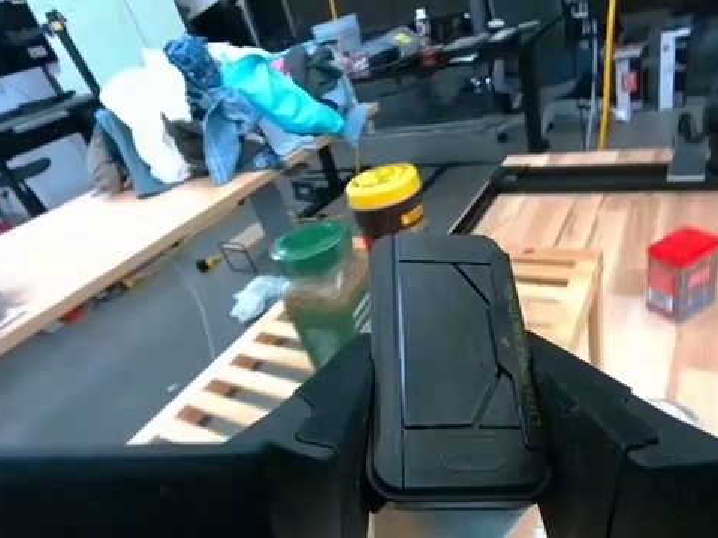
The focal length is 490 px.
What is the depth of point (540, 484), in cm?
7.9
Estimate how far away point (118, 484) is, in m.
0.035
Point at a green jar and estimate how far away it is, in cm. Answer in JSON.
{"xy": [320, 263], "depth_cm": 26.2}
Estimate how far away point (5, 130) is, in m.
2.228
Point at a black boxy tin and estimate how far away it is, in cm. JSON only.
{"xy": [456, 423], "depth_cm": 8.2}
